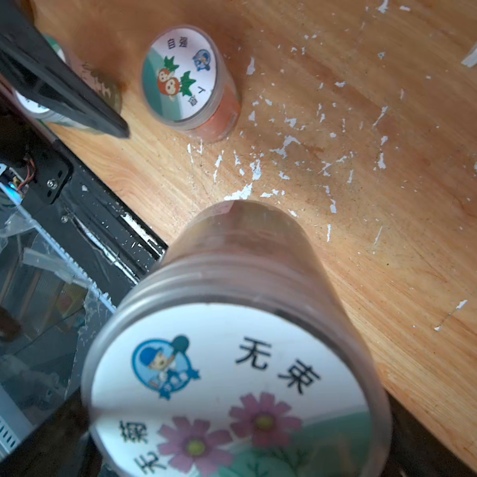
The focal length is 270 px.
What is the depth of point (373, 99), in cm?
28.2
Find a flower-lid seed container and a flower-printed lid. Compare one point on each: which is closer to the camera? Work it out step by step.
Flower-lid seed container: pixel (187, 83), depth ≈ 24.5 cm
Flower-printed lid: pixel (288, 401), depth ≈ 7.5 cm
Comparison: 7.5 < 24.5
Closer to the camera: flower-printed lid
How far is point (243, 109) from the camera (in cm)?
31.9
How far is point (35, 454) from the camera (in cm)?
6.2
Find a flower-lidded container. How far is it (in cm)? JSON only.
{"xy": [230, 383], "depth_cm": 7.4}
